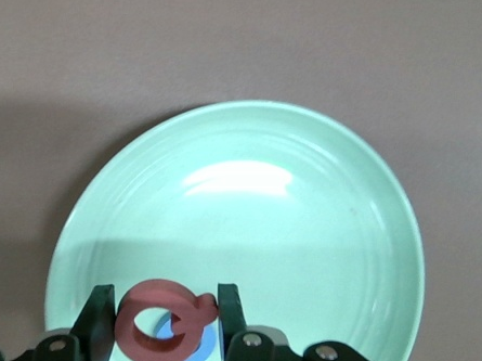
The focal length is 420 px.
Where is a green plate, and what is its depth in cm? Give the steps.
Pixel: (259, 195)
Opposite edges: (77, 203), (422, 252)
Span in the image = sqrt((422 - 77)^2 + (252 - 203)^2) = 348 px
Physical span: about 18.3 cm
Depth = focal length * physical span / span in the image = 420 * 18.3 / 348 = 22.1 cm
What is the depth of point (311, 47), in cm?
23.8
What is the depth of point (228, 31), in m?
0.227
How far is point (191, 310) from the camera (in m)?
0.149
